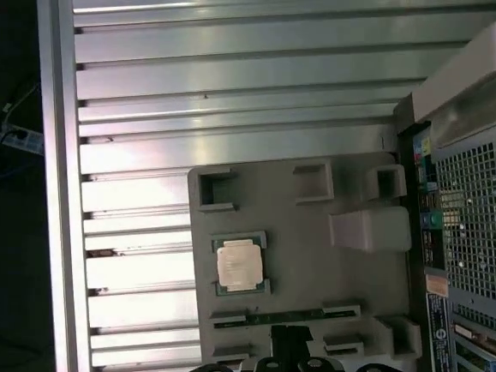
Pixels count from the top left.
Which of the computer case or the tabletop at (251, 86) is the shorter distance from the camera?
The computer case is the nearer one.
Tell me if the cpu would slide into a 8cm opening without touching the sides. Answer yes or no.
Yes.
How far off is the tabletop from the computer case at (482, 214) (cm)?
That's roughly 24.3cm.
